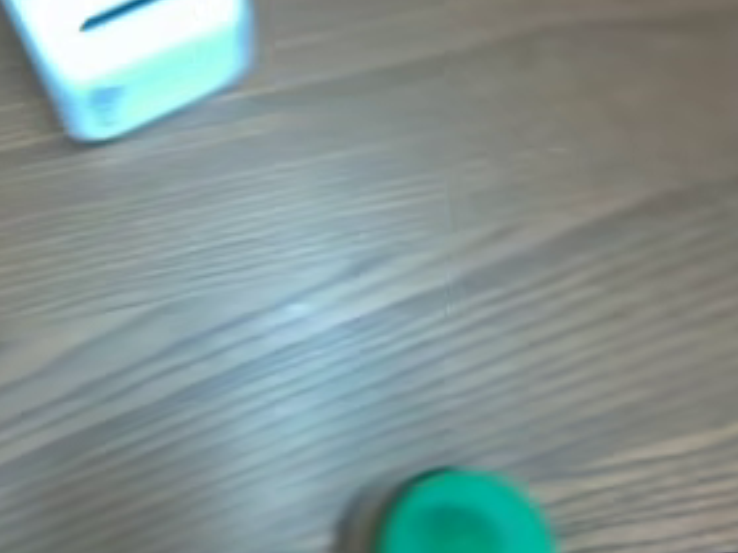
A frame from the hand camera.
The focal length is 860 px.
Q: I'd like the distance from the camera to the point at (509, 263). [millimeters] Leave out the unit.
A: 428
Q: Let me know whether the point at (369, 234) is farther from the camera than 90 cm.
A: No.
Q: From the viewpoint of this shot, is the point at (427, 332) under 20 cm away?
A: No.
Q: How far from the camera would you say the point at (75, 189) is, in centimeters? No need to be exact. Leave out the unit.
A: 40
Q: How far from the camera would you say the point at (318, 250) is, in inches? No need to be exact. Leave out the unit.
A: 16
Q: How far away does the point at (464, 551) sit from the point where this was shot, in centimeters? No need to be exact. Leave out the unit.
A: 31
